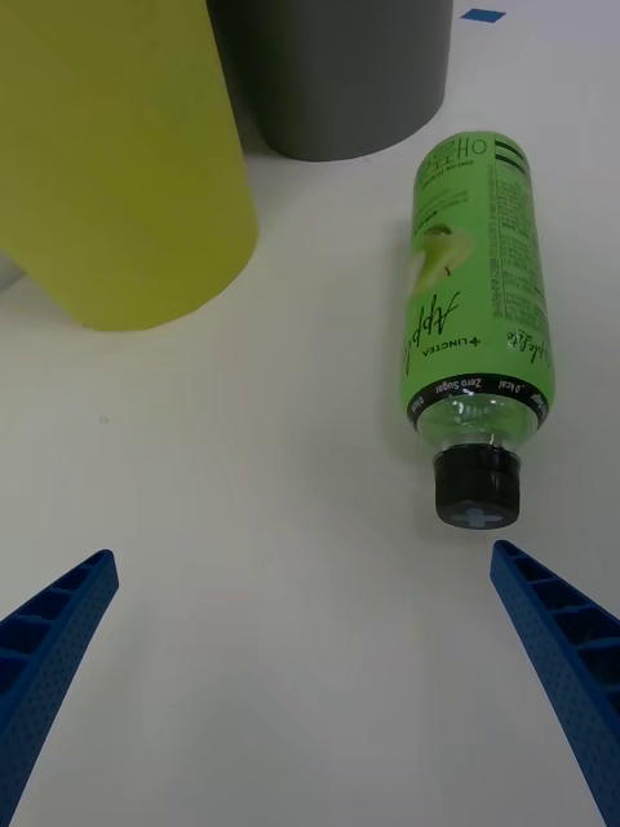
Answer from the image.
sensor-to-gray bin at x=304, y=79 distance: 0.339 m.
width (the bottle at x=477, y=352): 0.058 m.
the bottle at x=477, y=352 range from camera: 0.189 m.
